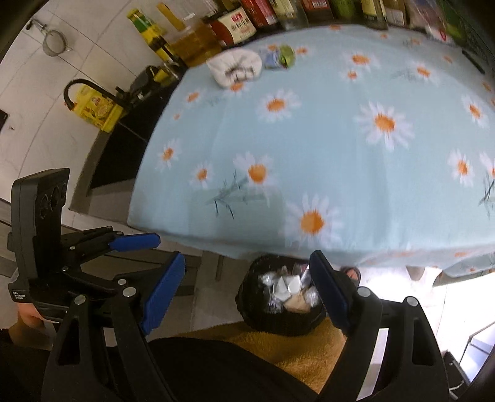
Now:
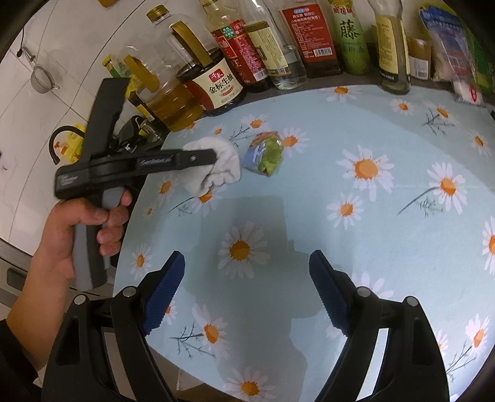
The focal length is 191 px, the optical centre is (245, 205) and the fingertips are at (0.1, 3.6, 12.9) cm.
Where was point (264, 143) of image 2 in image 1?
[279, 49]
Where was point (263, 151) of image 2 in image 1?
[281, 52]
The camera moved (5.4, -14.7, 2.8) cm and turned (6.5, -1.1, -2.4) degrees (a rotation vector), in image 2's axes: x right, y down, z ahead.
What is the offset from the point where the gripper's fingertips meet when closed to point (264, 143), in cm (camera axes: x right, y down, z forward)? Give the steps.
In image 1: (279, 49)
Lens distortion: too large to triangulate
Depth by eye ≈ 21.9 cm
Right of the camera ≈ 2.2 cm
Down from the camera ≈ -7.4 cm
From the fingertips = (right, down, depth) - fingertips = (2.2, -7.4, 21.9) - (0.1, 3.6, 12.9) = (2.1, -11.0, 9.0) cm
If I closed now, would that point be between the fingertips? no
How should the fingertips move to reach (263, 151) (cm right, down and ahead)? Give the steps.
In image 1: (281, 52)
Lens distortion: too large to triangulate
Depth by eye ≈ 21.5 cm
Right of the camera ≈ 2.2 cm
Down from the camera ≈ -6.2 cm
From the fingertips = (right, down, depth) - fingertips = (2.2, -6.2, 21.5) - (0.1, 3.6, 12.9) = (2.1, -9.8, 8.6) cm
If I closed now, would that point be between the fingertips? no
